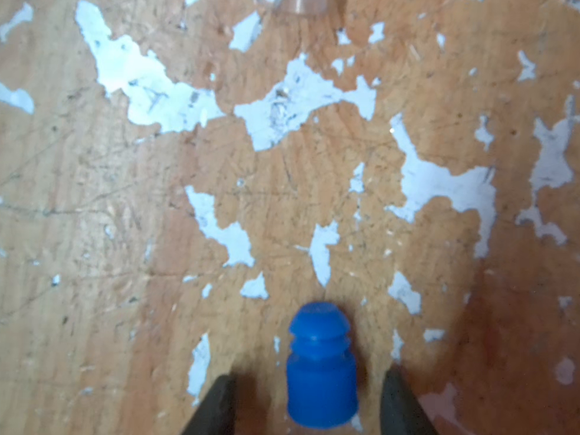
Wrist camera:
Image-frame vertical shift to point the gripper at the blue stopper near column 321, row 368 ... up
